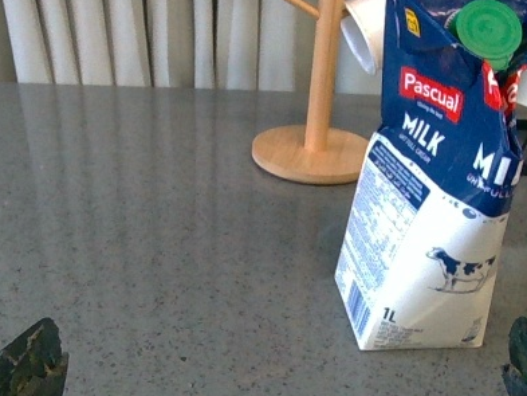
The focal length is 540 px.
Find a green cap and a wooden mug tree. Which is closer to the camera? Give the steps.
Green cap: at (486, 24), depth: about 23.4 cm
Wooden mug tree: at (313, 152), depth: about 52.9 cm
Compare the depths: 23.4 < 52.9
Closer: green cap
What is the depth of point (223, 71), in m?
0.739
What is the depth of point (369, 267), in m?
0.309
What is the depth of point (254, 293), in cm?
35.1
